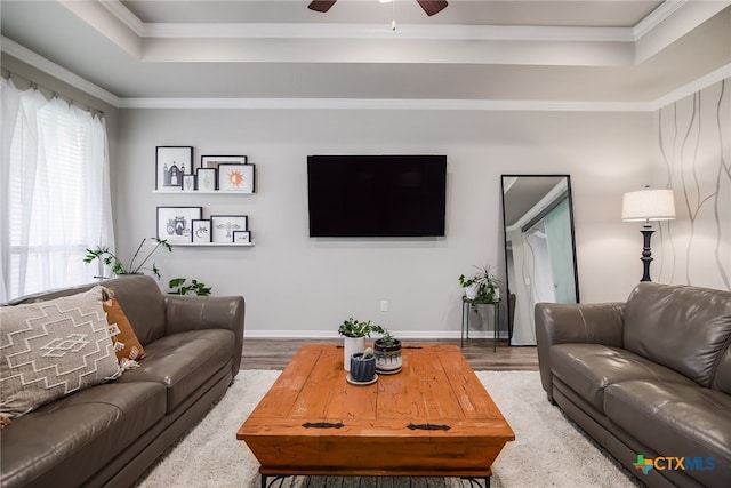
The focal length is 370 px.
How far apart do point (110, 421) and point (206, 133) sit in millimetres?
3436

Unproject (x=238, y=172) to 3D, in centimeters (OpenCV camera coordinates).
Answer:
(-143, -81, 416)

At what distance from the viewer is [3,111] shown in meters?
2.85

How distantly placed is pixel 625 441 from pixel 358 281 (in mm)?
2822

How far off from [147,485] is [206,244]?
109 inches

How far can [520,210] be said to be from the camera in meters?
4.14

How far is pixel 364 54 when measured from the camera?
10.7 ft

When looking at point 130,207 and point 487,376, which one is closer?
point 487,376

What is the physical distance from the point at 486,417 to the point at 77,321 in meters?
1.94

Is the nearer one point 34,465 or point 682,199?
point 34,465

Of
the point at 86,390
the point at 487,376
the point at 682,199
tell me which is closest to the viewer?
the point at 86,390

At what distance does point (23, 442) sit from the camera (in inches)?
49.2

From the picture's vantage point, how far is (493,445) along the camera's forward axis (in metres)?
1.44

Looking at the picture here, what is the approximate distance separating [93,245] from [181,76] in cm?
193

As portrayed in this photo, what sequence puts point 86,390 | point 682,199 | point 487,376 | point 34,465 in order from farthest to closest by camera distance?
point 682,199
point 487,376
point 86,390
point 34,465

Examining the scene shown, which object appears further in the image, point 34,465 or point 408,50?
point 408,50

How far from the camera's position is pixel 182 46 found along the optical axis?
10.8ft

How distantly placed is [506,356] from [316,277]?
215 cm

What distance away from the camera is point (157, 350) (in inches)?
92.3

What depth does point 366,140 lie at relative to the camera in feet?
13.7

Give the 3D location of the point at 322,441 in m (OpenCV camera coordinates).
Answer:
(-0.17, 0.76, 1.43)

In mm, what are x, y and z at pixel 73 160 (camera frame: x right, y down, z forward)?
(-2799, -800, 3561)

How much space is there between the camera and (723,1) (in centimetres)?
249
